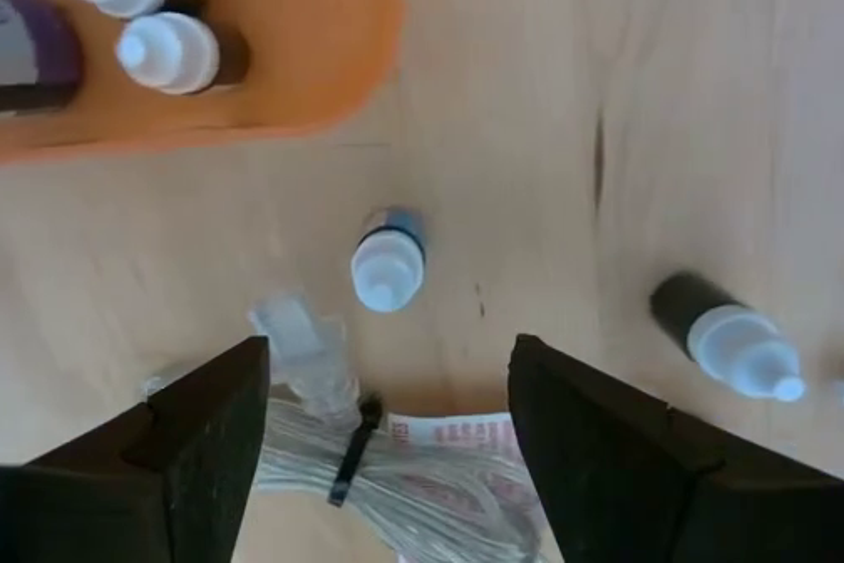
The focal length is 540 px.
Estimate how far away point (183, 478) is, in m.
0.064
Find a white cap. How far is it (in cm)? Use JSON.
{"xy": [389, 268], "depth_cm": 12.2}
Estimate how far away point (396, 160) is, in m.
0.157
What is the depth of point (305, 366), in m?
0.152
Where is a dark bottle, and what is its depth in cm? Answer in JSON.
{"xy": [727, 335], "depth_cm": 12.9}
